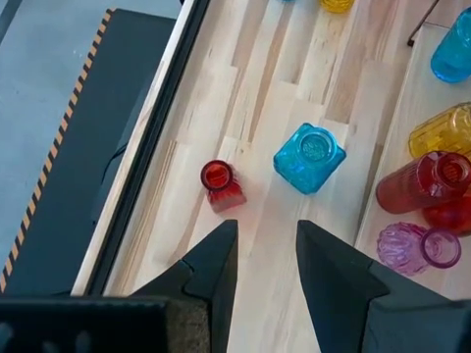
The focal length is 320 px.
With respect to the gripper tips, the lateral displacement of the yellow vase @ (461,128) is 9 inches to the right.
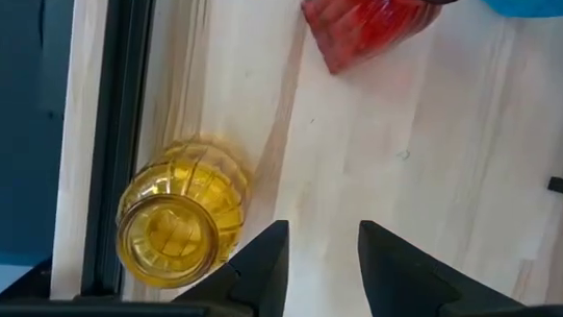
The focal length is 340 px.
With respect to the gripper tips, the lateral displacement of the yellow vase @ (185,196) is 2 inches to the left.
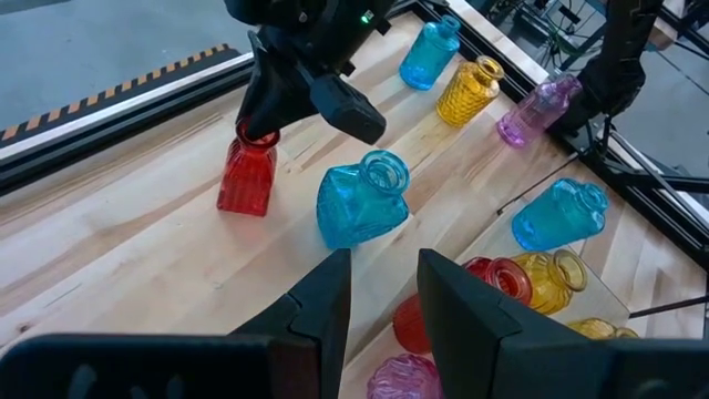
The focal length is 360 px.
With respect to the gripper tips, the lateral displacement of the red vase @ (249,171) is 4 inches to the left.
